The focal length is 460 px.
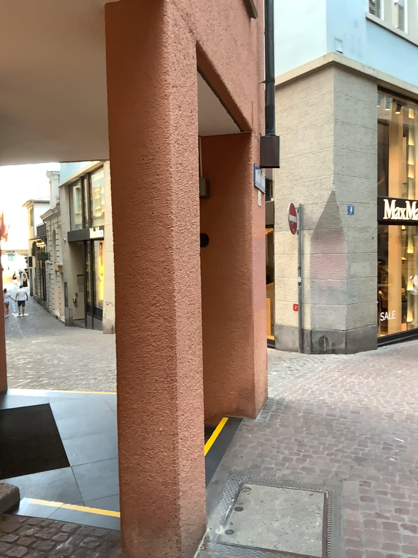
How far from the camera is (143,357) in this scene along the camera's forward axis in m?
2.09

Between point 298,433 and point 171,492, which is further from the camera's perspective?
point 298,433

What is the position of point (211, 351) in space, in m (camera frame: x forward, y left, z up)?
(4.60, -0.03, -0.77)

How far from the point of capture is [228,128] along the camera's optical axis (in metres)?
4.11

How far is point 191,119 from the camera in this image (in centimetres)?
226

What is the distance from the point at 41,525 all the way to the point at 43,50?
261cm

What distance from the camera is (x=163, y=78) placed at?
210 centimetres

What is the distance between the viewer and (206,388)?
4648 millimetres

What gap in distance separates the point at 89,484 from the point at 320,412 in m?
2.39

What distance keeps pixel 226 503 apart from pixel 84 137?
3.33 metres

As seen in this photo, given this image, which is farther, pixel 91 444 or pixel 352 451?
pixel 91 444

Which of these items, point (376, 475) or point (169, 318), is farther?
point (376, 475)

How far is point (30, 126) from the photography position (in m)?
3.97

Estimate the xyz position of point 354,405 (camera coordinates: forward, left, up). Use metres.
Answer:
(4.97, -1.57, -1.42)

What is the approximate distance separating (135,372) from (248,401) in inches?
104

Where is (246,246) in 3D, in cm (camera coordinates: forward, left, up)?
(440, -36, 25)

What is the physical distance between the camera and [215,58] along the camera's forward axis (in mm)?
3039

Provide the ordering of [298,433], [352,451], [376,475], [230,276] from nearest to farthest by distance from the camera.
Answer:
[376,475] < [352,451] < [298,433] < [230,276]

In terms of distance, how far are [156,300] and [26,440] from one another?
289 cm

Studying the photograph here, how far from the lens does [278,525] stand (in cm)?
263

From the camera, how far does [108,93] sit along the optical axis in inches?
81.6

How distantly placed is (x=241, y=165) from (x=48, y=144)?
1896 millimetres

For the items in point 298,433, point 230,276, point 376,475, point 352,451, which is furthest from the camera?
point 230,276
